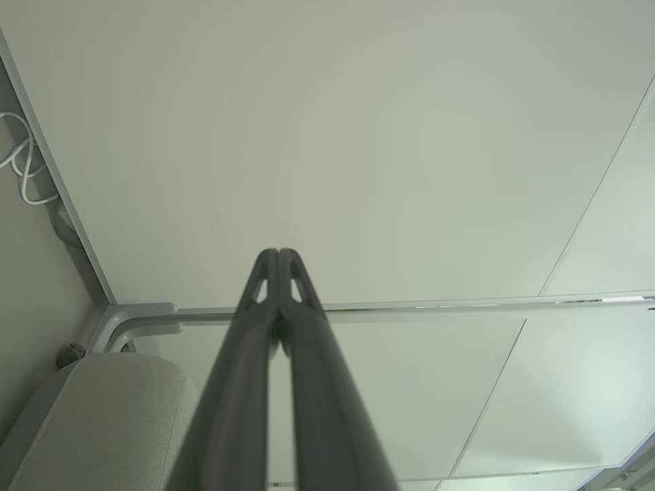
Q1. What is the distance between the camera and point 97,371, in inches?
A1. The camera is 25.5 in from point 97,371.

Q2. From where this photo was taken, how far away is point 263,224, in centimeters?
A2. Estimated at 74.3 cm.

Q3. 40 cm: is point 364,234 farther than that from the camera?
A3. Yes.

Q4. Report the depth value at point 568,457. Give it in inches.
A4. The camera is 59.8 in from point 568,457.

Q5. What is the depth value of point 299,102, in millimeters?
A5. It's 609 mm away.

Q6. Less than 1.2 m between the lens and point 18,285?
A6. Yes.

